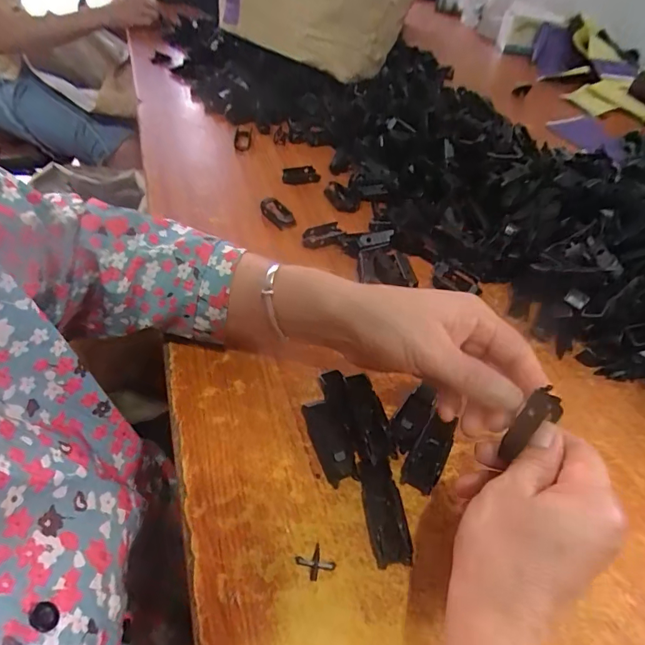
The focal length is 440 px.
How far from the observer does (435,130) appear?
56.6 cm

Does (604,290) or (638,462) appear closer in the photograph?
(638,462)

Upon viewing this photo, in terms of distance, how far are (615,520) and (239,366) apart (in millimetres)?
268

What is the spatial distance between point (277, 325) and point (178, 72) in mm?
752

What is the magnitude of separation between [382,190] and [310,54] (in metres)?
0.319

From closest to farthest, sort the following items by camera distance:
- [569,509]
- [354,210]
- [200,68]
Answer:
1. [569,509]
2. [354,210]
3. [200,68]

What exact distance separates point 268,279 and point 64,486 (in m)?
0.169

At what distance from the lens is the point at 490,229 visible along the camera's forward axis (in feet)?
1.576

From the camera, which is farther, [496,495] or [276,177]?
[276,177]

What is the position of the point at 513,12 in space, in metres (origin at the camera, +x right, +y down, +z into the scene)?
(0.512, -0.832, 1.184)

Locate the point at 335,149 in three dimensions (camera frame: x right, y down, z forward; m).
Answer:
(0.018, -0.249, 0.636)

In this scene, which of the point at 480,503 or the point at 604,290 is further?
the point at 604,290

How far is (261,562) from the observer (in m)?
0.270

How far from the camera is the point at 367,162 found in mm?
574

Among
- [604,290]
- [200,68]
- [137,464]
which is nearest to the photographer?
[137,464]

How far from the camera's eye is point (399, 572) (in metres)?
0.271

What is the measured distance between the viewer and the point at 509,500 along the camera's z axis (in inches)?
8.70

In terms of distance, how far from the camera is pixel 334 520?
0.289 metres

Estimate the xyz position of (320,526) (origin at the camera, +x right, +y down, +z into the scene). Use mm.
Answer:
(-1, 132, 285)

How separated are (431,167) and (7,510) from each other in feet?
1.698

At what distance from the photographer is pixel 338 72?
29.09 inches

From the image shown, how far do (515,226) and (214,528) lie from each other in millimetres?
420

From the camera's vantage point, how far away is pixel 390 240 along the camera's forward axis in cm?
47.1
